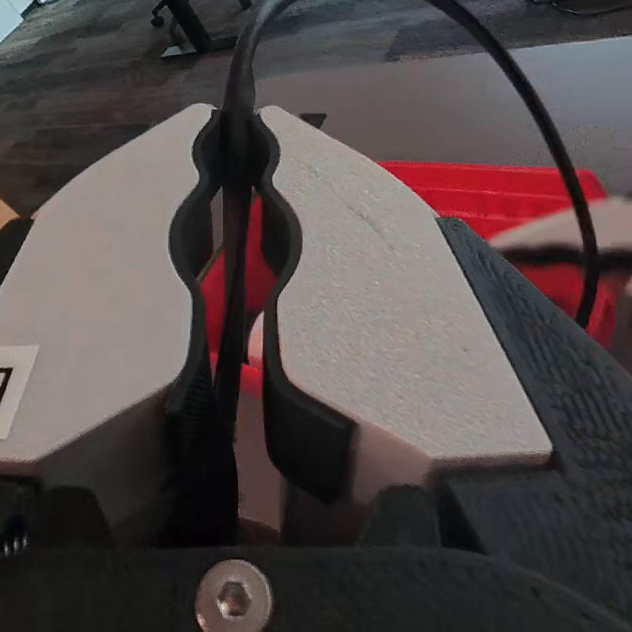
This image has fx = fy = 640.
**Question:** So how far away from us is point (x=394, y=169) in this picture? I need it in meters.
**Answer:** about 0.548 m

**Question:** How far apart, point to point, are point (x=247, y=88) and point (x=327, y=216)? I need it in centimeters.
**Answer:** about 4.0 cm

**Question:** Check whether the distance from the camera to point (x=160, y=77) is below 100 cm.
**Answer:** no

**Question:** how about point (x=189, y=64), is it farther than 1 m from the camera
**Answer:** yes

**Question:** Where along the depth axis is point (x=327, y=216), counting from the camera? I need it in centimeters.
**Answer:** about 9.5 cm

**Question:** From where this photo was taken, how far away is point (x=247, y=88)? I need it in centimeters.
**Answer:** about 11.8 cm

